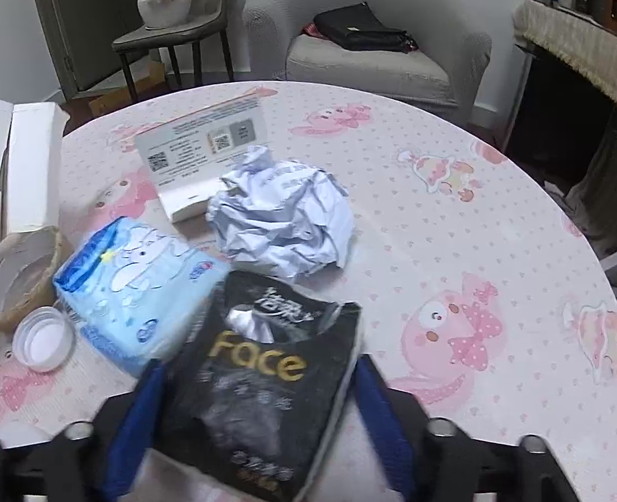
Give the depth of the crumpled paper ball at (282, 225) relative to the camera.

I'd estimate 5.2 inches.

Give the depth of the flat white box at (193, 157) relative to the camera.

I'd estimate 7.3 inches.

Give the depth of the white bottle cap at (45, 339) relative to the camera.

I'd estimate 4.7 inches.

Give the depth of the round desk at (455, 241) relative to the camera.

I'd estimate 6.9 inches.

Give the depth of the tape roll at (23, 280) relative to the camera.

I'd estimate 5.6 inches.

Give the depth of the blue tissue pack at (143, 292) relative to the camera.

I'd estimate 5.0 inches.

